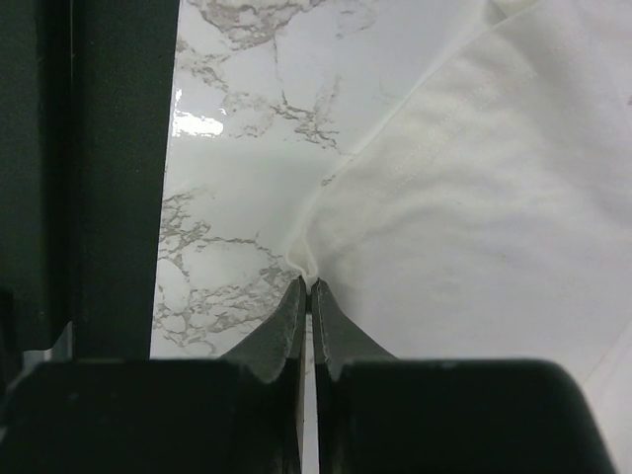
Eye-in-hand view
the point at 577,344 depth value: 7.5in.
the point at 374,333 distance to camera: 6.8in.
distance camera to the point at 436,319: 6.8in.
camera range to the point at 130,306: 6.3in.
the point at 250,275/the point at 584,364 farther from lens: The point at 584,364.
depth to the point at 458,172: 5.8in.
